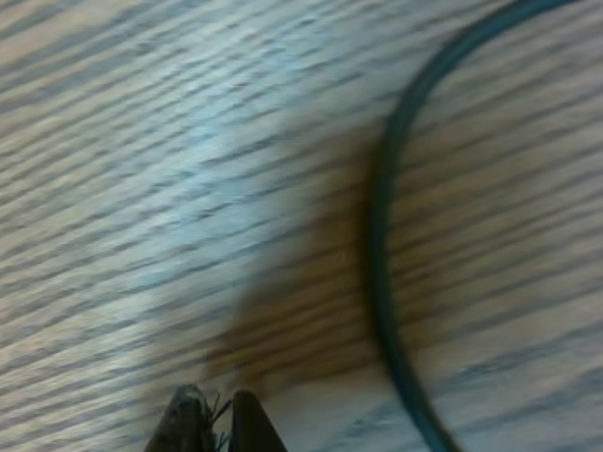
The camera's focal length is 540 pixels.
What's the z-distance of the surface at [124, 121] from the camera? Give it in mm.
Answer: about 105 millimeters
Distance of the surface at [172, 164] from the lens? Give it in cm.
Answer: about 10.6 centimeters
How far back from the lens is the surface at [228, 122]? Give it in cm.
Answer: about 10.5 centimeters
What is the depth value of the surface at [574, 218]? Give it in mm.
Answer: about 105 millimeters
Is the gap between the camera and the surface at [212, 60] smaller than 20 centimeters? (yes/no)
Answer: yes
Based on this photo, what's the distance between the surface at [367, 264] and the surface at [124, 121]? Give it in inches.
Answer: about 2.2 inches
